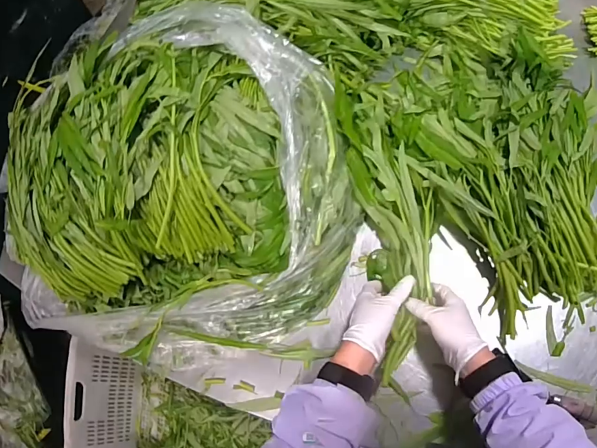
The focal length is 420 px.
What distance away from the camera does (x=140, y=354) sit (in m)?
0.611

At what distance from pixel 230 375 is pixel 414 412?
27.2 centimetres

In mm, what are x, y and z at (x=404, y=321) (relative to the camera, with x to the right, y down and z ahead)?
(134, 130, 526)

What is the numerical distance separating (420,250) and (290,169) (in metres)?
0.200

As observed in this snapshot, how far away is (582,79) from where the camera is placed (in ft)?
1.982

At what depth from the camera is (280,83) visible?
0.569 meters

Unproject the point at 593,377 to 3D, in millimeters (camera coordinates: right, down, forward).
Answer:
(411, 243, 472)

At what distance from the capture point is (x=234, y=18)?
571mm

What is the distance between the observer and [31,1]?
1.379 meters

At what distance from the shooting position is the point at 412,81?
0.669 meters

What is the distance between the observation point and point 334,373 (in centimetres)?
44.6

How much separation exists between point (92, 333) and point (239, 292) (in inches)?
11.93

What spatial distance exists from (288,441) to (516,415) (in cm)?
23.5

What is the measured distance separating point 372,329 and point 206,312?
239 millimetres

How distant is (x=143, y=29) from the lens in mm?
653

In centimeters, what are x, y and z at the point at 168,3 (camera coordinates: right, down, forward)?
(-27.4, -40.3, 69.9)

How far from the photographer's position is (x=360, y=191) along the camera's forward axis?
0.594 metres
